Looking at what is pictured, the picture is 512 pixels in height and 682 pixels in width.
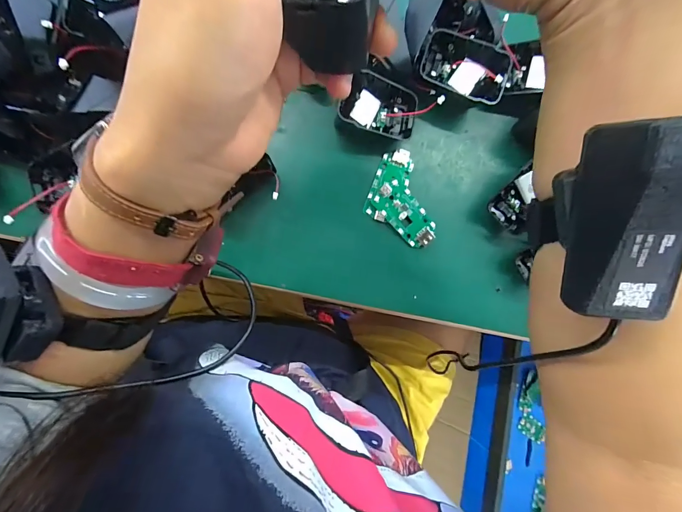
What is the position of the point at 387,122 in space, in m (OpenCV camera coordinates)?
(0.040, -0.116, 0.298)

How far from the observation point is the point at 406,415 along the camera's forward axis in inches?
17.75

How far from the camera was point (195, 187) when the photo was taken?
132 millimetres

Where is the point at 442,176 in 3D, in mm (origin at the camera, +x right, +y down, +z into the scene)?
(93, -73, 313)

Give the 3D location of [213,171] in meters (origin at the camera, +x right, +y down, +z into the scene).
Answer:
(-0.049, -0.033, 0.131)

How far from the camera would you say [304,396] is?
0.626 ft

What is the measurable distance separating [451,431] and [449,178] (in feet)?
1.753

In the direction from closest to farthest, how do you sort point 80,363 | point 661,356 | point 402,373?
point 661,356 → point 80,363 → point 402,373

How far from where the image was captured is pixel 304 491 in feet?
0.441

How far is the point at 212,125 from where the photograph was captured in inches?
4.40

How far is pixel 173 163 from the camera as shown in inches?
4.66

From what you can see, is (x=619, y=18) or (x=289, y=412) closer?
(x=619, y=18)

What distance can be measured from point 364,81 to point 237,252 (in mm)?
180

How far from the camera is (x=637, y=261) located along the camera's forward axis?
11.4 centimetres

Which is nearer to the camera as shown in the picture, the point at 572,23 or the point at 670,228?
the point at 670,228

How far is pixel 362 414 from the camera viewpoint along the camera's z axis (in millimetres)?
263

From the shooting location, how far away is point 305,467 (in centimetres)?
14.4

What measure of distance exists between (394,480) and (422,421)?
30.0 centimetres

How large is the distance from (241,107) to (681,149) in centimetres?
13.1

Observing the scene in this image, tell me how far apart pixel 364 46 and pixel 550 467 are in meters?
0.235

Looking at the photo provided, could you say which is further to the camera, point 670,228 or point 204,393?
point 204,393

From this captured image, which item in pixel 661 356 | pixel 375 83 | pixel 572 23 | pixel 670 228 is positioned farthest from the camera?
pixel 375 83

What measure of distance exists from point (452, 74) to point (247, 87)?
0.243 metres
